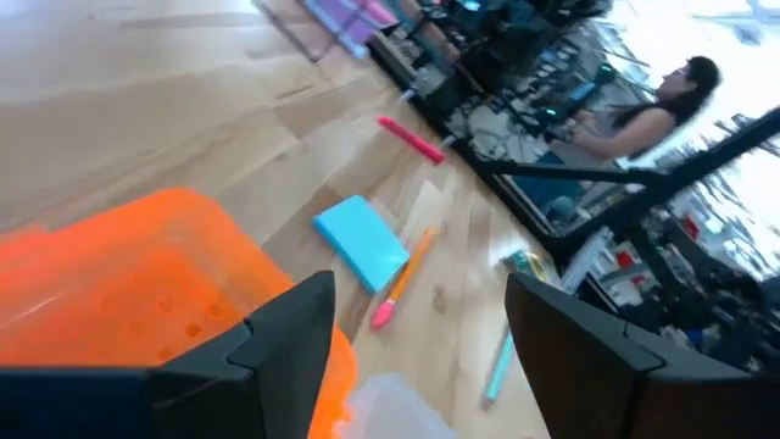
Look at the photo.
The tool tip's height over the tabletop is 13.6 cm.
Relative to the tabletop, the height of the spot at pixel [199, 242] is 1.6 cm.
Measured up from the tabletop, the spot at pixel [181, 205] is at 2.9 cm.
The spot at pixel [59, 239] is 1.7 cm above the tabletop.
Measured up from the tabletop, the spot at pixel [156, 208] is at 2.5 cm.
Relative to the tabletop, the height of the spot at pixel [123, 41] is 0.0 cm.
